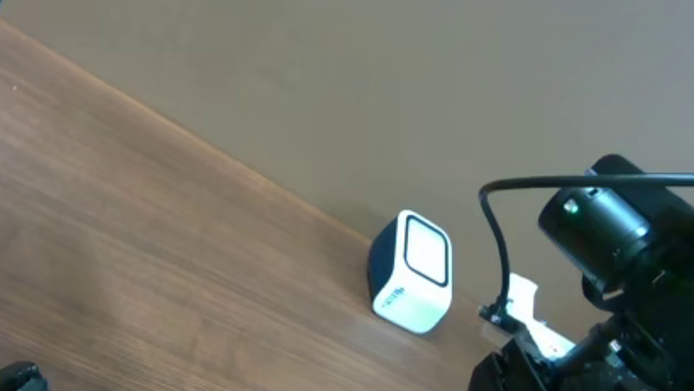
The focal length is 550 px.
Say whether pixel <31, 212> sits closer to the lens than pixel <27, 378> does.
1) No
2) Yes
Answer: 1)
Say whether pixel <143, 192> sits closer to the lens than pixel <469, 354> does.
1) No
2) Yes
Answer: 2)
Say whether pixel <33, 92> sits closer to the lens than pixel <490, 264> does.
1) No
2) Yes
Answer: 2)
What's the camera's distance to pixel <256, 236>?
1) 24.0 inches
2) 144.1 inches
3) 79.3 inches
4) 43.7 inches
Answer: 1)
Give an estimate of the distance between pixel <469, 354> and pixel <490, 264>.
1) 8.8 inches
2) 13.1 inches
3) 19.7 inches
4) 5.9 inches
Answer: 4)
